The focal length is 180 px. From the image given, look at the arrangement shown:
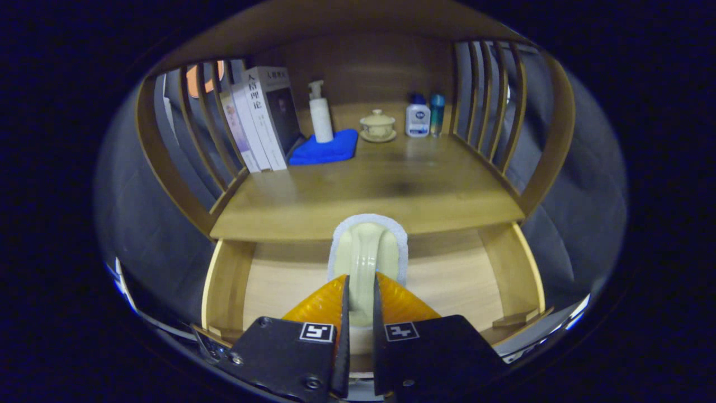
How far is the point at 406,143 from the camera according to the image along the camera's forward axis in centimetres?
39.9

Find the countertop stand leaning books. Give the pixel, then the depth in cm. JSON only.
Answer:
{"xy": [262, 120], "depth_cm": 25.5}

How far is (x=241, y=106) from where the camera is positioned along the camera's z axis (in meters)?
0.22

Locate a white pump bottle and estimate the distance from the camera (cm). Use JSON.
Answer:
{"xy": [320, 114], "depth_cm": 34.9}

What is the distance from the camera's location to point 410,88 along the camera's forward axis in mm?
337

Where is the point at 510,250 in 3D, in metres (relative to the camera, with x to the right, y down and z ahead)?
(0.244, 0.088, 0.210)

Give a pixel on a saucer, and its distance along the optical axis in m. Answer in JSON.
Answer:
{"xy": [379, 139], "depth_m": 0.386}

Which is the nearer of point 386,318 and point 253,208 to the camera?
point 386,318

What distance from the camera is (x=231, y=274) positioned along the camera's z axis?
8.88 inches

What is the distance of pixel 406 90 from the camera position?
13.51 inches

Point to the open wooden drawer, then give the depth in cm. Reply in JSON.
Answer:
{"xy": [225, 280], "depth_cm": 20.2}

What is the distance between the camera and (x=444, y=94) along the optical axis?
34.3 centimetres

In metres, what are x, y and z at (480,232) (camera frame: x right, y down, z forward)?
(0.239, 0.066, 0.308)

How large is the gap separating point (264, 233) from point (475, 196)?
32.8 cm

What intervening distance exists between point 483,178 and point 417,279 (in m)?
0.24

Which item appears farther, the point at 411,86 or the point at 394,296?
the point at 411,86

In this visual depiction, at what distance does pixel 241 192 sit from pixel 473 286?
0.48m

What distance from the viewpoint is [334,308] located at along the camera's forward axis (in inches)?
3.44

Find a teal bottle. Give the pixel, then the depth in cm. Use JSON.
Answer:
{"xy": [437, 114], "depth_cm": 36.9}

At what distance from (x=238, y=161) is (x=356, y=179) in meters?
0.28

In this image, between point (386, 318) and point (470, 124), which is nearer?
point (386, 318)

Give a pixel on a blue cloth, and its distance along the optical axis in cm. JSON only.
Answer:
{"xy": [327, 148], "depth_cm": 36.5}

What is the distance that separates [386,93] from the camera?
34.9cm
